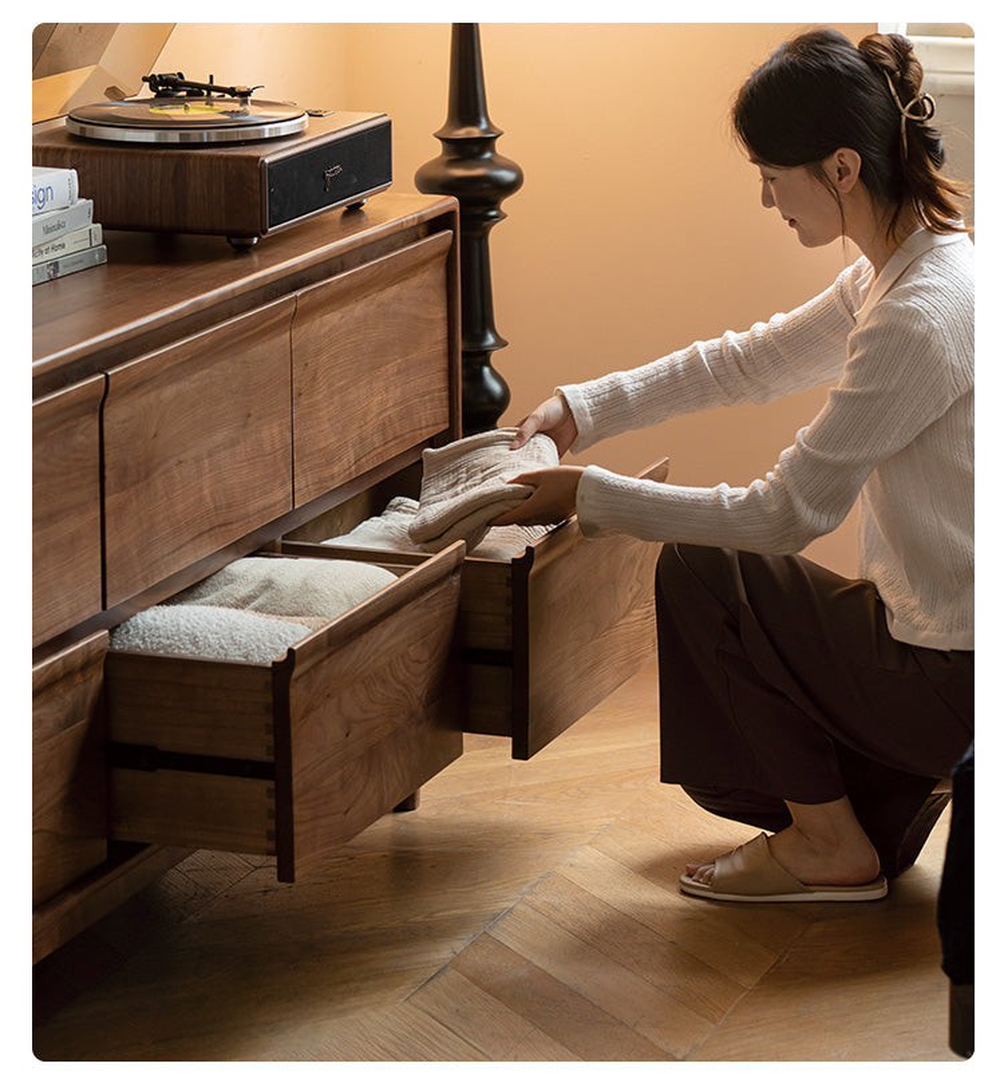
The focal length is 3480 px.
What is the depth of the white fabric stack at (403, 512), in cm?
435.7
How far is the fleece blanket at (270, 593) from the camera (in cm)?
405.7
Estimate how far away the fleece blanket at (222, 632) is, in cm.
388.2
